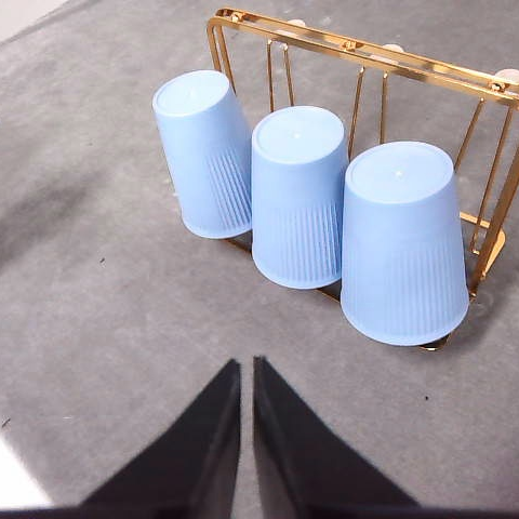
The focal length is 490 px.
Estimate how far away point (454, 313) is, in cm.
29.4
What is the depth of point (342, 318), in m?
0.380
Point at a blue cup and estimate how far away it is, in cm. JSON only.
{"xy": [198, 112], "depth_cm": 32.2}
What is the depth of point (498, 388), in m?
0.328
